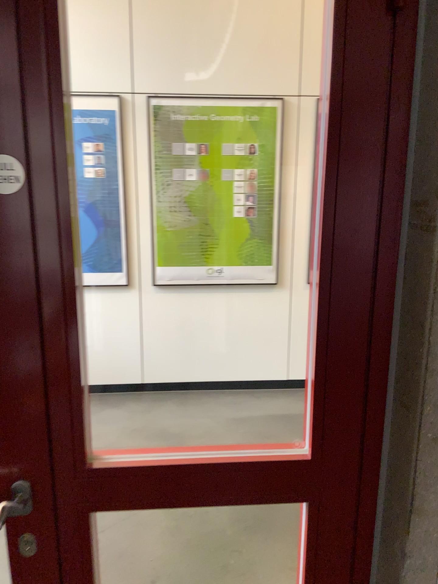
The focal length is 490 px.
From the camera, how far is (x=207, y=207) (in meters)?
3.44

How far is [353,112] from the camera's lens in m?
0.76

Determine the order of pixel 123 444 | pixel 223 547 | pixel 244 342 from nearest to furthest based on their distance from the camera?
1. pixel 223 547
2. pixel 123 444
3. pixel 244 342

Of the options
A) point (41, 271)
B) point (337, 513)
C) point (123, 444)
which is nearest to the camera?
point (41, 271)

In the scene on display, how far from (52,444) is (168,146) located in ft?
9.17

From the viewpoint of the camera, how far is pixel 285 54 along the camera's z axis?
3.27m

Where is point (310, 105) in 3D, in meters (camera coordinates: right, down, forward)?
(0.63, -1.24, 3.34)

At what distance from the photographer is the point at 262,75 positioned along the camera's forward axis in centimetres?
329

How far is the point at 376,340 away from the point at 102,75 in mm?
3021

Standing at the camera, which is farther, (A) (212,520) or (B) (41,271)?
(A) (212,520)

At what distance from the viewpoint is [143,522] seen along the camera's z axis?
7.46ft

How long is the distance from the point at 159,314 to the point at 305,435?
2546 millimetres

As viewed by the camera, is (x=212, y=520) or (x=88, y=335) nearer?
(x=212, y=520)

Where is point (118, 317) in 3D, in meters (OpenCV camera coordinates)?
(-0.73, 0.23, 3.56)

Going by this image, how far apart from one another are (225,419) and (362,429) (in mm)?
2488

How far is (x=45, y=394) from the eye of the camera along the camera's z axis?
837mm

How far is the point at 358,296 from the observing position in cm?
84

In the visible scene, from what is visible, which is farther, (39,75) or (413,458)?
(413,458)

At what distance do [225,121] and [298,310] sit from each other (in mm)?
1492

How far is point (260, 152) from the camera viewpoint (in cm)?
339

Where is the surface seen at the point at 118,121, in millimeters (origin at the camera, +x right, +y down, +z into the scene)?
(-668, -1105, 3260)

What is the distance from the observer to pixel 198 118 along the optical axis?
3307 millimetres

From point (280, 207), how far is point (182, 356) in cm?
132
